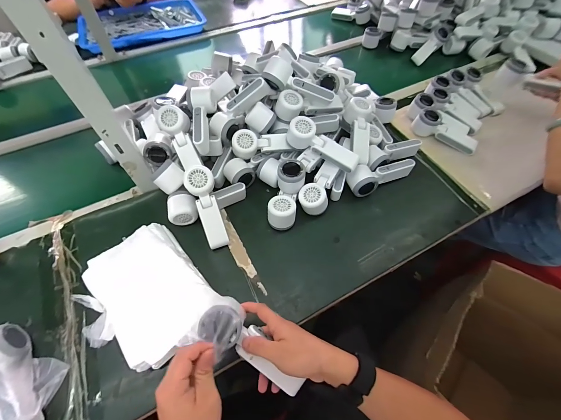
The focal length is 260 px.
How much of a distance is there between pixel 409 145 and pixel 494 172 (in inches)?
9.63

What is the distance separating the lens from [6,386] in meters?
0.372

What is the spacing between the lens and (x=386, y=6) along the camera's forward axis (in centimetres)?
99.8

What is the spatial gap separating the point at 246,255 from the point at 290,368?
0.790 ft

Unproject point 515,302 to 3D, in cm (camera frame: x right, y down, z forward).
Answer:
(75.4, 29.6, 83.6)

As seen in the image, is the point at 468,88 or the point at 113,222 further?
the point at 468,88

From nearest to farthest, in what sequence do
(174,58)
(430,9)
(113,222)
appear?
(113,222) → (430,9) → (174,58)

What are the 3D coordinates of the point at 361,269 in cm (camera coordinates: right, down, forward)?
(15.8, 11.6, 50.8)

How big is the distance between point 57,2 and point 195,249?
4.337 feet

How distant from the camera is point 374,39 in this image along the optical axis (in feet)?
3.126

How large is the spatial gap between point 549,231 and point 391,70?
0.738m

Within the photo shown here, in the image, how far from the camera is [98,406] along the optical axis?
39.4 cm

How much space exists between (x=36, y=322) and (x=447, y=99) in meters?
1.060

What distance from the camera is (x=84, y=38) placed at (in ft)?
3.256

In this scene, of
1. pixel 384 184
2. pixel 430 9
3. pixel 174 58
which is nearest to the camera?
pixel 384 184

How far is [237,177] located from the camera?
57.6 cm

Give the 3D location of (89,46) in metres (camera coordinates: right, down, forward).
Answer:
(-0.711, -0.608, 0.967)

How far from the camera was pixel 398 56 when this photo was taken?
3.159ft

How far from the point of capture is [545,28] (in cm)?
88.2

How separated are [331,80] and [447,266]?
0.874 m

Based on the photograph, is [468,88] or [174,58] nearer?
[468,88]

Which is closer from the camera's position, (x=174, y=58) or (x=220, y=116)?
(x=220, y=116)

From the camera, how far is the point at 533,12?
873mm
